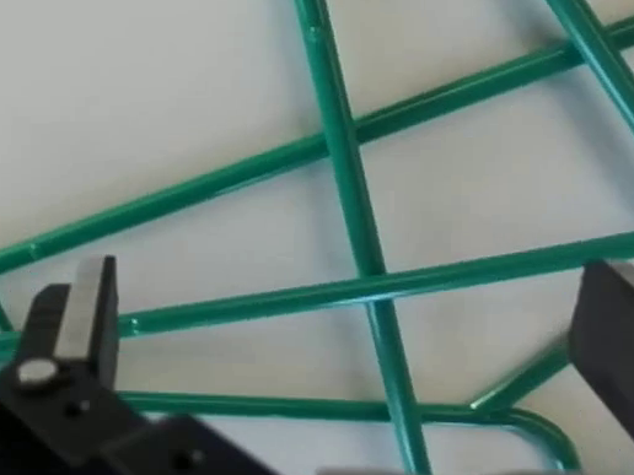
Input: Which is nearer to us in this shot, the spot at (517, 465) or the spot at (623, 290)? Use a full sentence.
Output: In this photo, of the spot at (517, 465) and the spot at (623, 290), the one closer to the camera is the spot at (623, 290).
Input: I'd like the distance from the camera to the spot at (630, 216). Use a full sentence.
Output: The depth of the spot at (630, 216) is 11.6 in.
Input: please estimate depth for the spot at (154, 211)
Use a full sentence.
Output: From the viewpoint of this photo, the spot at (154, 211) is 11.0 in away.
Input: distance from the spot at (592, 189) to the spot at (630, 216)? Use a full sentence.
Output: The spot at (630, 216) lies at a distance from the spot at (592, 189) of about 0.6 in.
